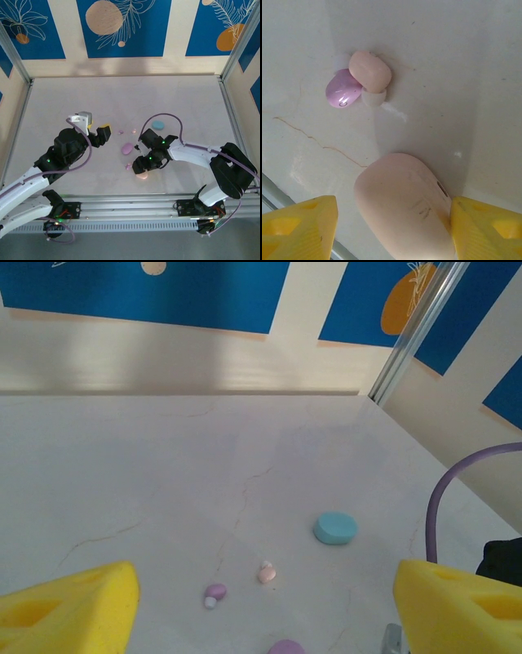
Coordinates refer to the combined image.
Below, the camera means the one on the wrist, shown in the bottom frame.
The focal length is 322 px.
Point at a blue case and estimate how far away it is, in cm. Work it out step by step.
Location: (335, 527)
Endpoints: (313, 528), (357, 528)
Apparent span = 357 - 313 = 44 px
True span ≈ 6.2 cm
Depth = focal length * true span / apparent span = 322 * 6.2 / 44 = 45.4 cm
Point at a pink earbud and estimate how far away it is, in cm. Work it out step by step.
Location: (267, 573)
Endpoints: (263, 584), (270, 563)
Apparent span = sqrt((270 - 263)^2 + (584 - 563)^2) = 22 px
True span ≈ 2.5 cm
Depth = focal length * true span / apparent span = 322 * 2.5 / 22 = 36.6 cm
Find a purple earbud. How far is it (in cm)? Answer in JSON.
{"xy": [214, 593], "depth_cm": 33.3}
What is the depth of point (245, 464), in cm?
52.0
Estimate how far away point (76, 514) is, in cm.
37.0
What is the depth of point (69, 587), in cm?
7.5
